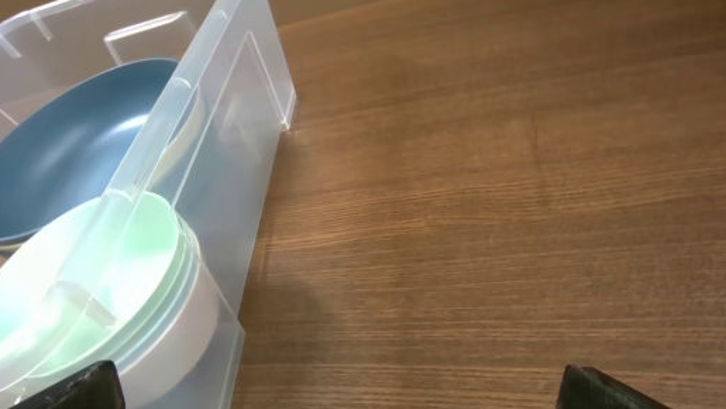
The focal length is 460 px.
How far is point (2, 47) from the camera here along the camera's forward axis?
1.377 ft

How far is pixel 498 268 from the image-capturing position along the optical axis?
0.261 meters

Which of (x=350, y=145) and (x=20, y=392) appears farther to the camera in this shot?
(x=350, y=145)

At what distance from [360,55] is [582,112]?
0.237 metres

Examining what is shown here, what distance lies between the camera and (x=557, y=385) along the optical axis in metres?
0.210

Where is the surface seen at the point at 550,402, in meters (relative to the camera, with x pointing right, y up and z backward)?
(0.085, -0.090, -0.205)

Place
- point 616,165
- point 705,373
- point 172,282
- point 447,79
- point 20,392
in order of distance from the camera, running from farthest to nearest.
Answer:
point 447,79 > point 616,165 > point 705,373 > point 172,282 > point 20,392

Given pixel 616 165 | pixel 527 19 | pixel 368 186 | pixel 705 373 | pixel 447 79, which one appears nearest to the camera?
pixel 705 373

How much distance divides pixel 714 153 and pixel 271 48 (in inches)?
12.89

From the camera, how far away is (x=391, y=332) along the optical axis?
9.88 inches

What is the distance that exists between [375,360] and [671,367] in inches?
5.38

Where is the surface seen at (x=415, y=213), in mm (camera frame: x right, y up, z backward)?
(35, -6, -307)

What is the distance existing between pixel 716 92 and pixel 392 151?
0.222 metres

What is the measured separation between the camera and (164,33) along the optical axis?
0.427m

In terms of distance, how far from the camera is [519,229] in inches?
10.87

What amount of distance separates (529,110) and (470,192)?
0.093 metres

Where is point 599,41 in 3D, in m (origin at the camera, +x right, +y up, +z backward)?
(0.196, 0.135, -0.385)

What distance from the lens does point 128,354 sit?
0.155 m

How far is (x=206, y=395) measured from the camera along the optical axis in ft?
0.738

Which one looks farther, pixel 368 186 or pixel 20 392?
pixel 368 186

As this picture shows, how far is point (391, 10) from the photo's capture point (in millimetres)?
537

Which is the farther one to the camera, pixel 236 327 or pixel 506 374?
pixel 236 327

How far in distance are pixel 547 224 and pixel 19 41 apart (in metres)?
0.499
